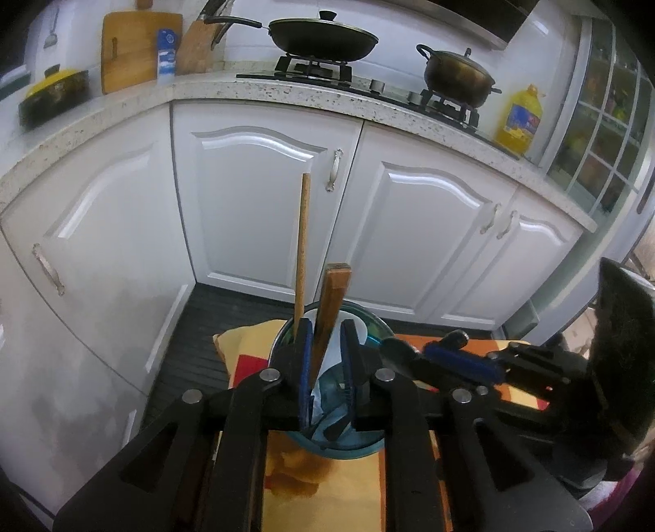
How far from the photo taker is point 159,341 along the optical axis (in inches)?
24.63

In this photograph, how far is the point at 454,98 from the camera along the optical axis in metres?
0.56

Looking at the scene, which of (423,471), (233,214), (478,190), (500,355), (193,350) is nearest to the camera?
(423,471)

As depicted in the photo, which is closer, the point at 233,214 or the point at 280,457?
the point at 280,457

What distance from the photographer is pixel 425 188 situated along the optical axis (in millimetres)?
548

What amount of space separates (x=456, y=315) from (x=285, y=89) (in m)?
0.96

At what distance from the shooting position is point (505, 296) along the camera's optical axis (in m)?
0.81

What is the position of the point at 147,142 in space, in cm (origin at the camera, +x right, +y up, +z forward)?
(-38.0, 27.2, 39.5)

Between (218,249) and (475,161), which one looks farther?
(218,249)

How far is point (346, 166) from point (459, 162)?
0.27 m

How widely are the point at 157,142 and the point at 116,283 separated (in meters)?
0.33

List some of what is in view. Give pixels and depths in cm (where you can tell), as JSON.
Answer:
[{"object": "wok", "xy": [323, 37]}, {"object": "oil bottle", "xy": [520, 119]}, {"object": "holder", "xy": [368, 327], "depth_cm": 20.6}, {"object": "pot", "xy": [458, 75], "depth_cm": 49.4}, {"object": "yellow-lidded dish", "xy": [55, 95]}, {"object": "brown wooden-handled utensil", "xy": [333, 303], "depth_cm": 10.7}]

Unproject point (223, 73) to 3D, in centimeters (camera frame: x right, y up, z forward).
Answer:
(-30.0, 58.3, 54.5)

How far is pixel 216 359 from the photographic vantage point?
0.74m

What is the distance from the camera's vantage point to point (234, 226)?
0.68 m

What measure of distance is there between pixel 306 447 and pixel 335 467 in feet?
0.41

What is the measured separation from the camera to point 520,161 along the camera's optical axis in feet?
1.60

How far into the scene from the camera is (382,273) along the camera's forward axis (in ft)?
2.51
